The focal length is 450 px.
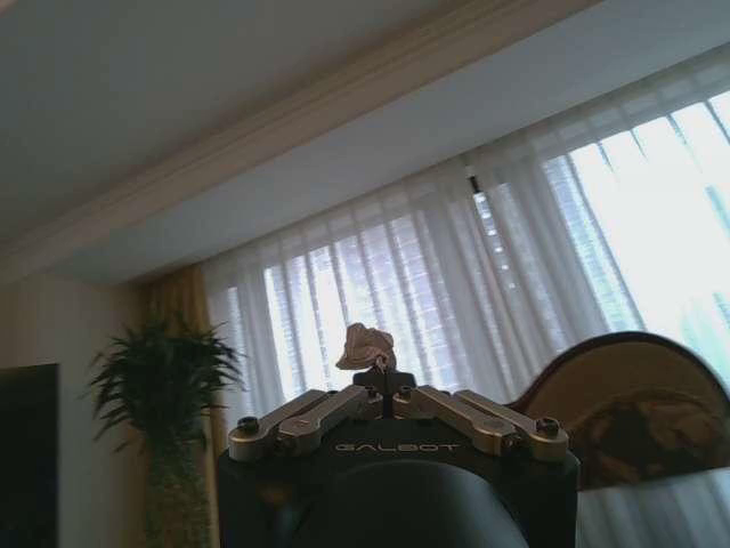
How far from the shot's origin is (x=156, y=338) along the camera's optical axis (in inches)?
86.35

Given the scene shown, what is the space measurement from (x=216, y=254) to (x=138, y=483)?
1531 millimetres

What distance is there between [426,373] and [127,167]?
6.256ft

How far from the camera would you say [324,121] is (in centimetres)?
200.4

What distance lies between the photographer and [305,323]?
2819 mm

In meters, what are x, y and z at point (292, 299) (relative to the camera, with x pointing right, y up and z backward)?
(-0.435, -0.150, -2.905)

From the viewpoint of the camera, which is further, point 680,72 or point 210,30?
point 680,72

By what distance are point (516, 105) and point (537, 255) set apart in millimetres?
786

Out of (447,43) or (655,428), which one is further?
(447,43)

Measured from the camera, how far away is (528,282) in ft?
7.83

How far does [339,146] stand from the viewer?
213.8cm

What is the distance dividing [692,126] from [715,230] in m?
0.57

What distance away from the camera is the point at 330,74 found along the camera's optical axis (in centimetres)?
199.5

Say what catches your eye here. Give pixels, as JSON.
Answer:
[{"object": "white paper scrap", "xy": [366, 345]}]

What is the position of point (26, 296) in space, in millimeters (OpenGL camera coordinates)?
(-1955, -116, -2595)

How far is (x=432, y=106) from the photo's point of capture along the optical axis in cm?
201.5

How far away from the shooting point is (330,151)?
2.17 metres
